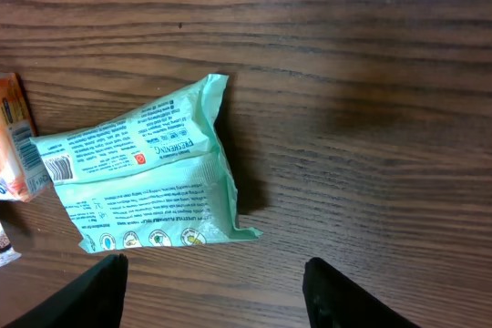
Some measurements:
> Where along the depth axis is the packet at [139, 169], counting from the camera in mm? Format: JSON
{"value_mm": 143}
> Please give the horizontal and the vertical move that line up the jaws with the packet at [139, 169]. (in mm) Format: JSON Use signs: + is left and up.
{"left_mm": 37, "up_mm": 9}
